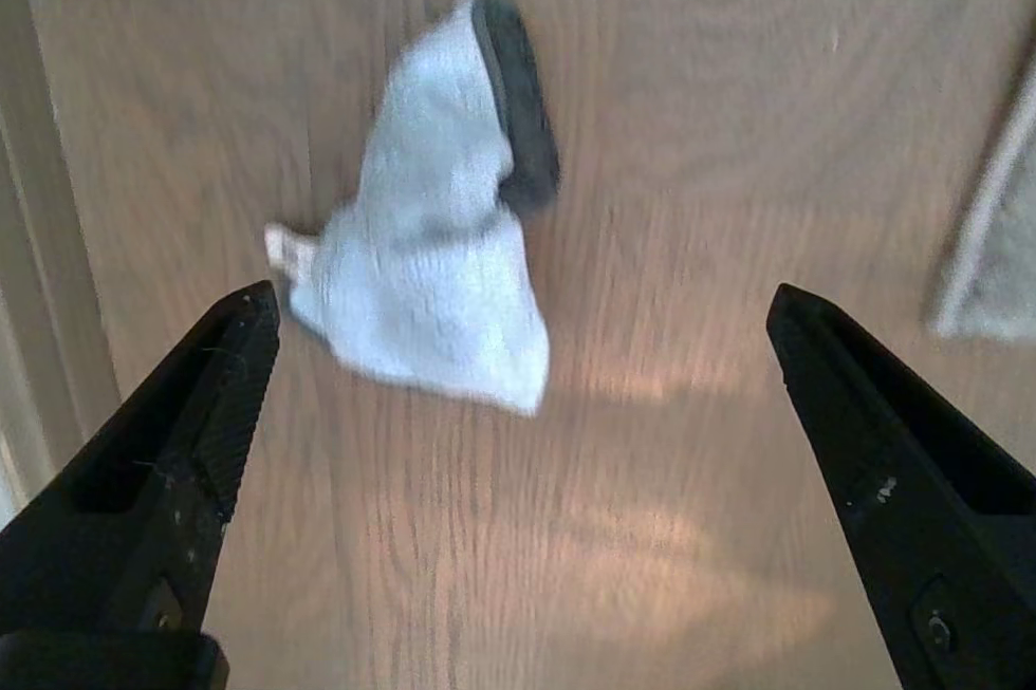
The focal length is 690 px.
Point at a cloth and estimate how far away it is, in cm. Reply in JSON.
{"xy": [430, 266], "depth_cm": 22.3}
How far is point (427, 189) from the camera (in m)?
0.234
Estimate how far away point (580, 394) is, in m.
0.344
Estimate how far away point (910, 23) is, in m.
0.248
